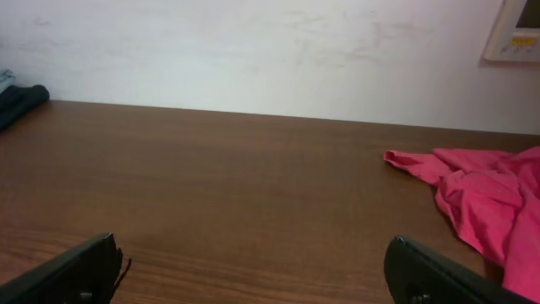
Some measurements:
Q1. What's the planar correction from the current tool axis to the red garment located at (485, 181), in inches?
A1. 11.9 inches to the right, then 5.1 inches down.

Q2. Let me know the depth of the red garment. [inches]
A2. 14.7 inches.

